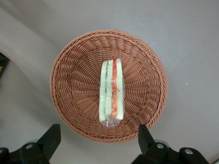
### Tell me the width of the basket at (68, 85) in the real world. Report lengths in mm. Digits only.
289

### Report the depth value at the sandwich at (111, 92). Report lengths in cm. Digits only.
28.3

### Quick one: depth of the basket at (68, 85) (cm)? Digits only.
37.9

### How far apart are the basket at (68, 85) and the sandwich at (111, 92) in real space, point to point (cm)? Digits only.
15.6

